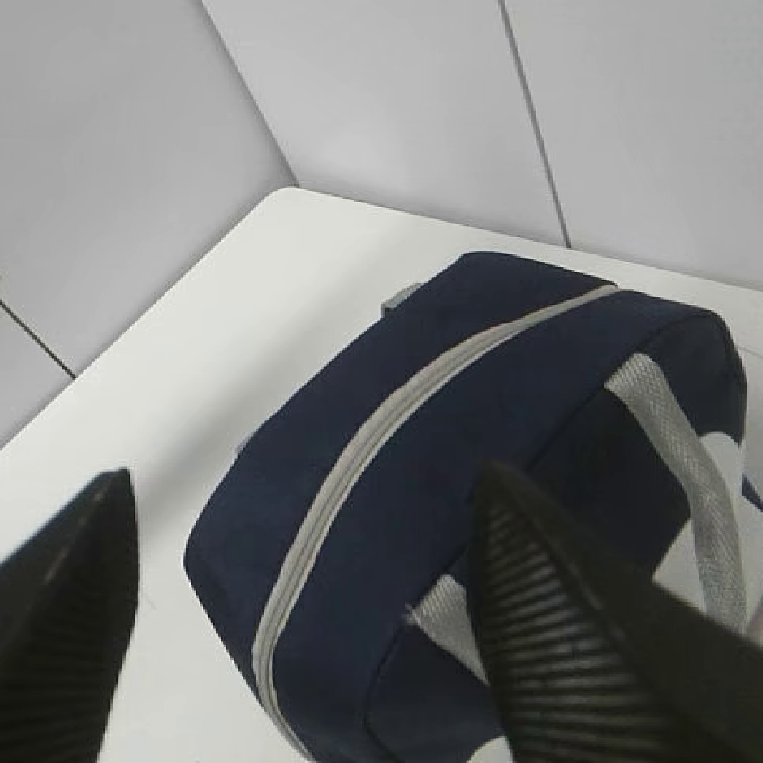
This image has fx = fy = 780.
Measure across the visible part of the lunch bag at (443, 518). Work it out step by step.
Actual span ≈ 25.1 cm
Opposite edges: (215, 628), (744, 374)
Apparent span = √((744 - 215)² + (628 - 374)²) = 587 px
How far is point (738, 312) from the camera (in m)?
0.535
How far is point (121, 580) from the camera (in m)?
0.107
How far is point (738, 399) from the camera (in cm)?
33.8
